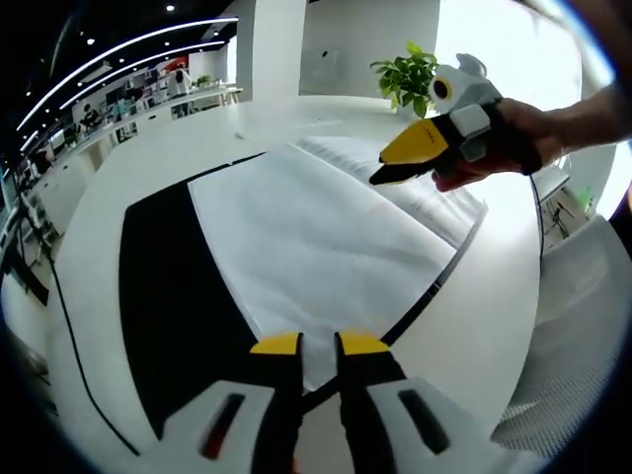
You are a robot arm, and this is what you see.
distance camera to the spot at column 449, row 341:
4.8 inches.
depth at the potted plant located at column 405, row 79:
23.5 inches.
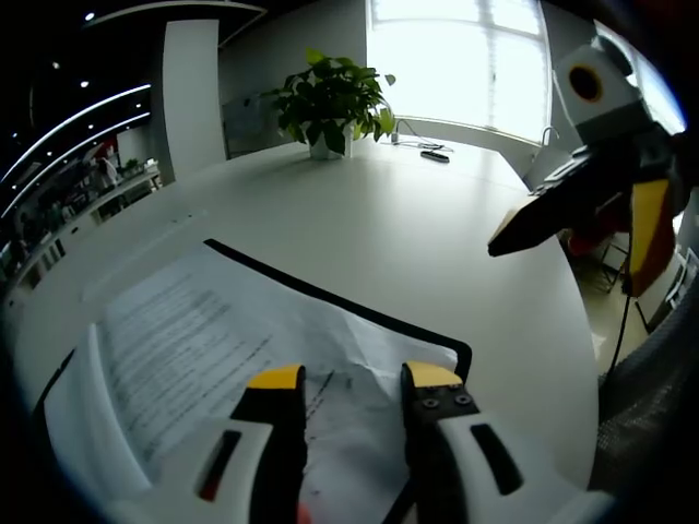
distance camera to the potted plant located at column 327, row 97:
19.7 inches.
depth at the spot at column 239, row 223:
12.0 inches.
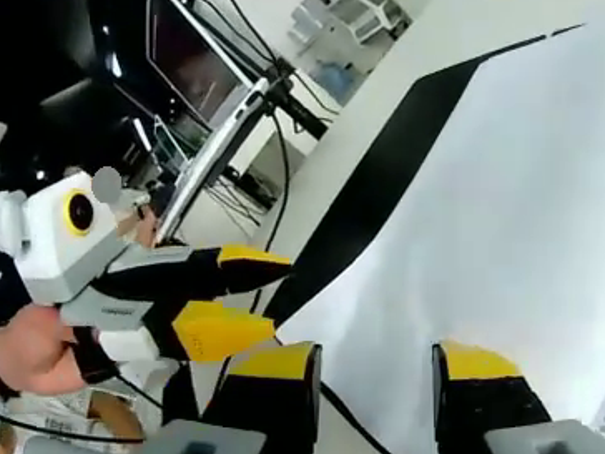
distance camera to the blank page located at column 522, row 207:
5.7 inches.
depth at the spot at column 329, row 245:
11.9 inches.
